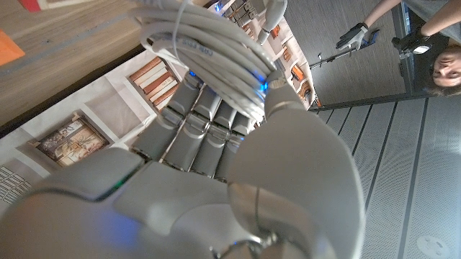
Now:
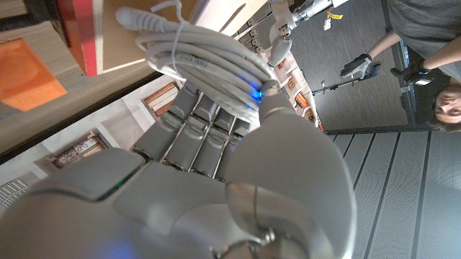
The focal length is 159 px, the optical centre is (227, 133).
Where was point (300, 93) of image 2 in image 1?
[296, 65]
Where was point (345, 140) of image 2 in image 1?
[342, 114]
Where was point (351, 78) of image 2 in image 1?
[349, 48]
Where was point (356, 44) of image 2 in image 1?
[354, 10]
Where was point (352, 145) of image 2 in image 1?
[349, 119]
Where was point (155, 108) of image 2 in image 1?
[142, 86]
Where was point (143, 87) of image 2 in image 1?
[127, 63]
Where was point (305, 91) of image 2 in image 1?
[301, 62]
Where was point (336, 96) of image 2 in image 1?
[333, 68]
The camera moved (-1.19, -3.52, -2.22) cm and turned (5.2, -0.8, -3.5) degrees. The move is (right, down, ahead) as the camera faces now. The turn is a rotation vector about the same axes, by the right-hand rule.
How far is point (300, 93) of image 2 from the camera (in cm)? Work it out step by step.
Match in image 1: (296, 65)
Lens distortion: small, but non-square pixels can throw off triangulation
Depth by eye ≈ 112.5 cm
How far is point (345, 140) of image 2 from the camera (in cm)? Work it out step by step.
Match in image 1: (342, 114)
Lens distortion: small
Without the rotation = (342, 114) rotated by (-5.2, 0.8, 3.5) degrees = (345, 136)
Disparity in y = 136 - 140 = -4 px, too small to triangulate
Depth by eye ≈ 190.1 cm
